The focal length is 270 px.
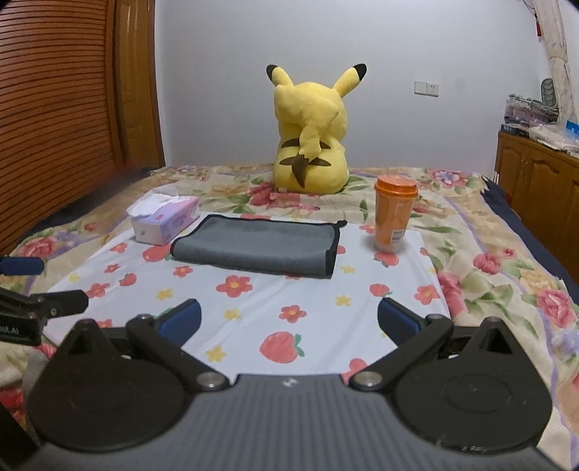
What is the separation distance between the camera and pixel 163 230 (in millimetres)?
506

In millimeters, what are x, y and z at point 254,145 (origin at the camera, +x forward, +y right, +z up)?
(1808, -264, 654)

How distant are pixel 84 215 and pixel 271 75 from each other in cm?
79.0

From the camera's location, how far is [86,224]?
60.7 cm

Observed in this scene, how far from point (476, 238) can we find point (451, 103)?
134.4 centimetres

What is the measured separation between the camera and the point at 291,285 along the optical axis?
406mm

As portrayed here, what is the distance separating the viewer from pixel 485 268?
0.446 meters

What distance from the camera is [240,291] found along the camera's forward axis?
0.394 m

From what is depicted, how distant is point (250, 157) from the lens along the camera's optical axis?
1857 mm

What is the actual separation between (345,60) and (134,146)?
1556 mm

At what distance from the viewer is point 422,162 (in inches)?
63.56

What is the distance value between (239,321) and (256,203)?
1.570 ft

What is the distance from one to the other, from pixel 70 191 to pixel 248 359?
0.889 m

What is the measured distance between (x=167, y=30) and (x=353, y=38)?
1.397 metres

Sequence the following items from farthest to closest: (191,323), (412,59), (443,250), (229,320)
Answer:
(412,59)
(443,250)
(229,320)
(191,323)

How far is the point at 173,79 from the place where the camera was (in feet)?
5.403

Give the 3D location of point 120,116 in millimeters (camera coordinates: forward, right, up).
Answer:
(864, -709, 501)

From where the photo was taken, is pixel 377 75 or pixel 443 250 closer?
pixel 443 250

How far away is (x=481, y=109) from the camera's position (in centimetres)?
131.7

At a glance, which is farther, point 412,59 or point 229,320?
point 412,59

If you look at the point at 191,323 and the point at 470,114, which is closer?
the point at 191,323

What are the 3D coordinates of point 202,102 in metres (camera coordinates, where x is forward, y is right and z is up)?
(1.709, -0.655, 0.990)

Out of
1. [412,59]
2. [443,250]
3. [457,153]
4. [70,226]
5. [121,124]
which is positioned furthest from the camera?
[457,153]
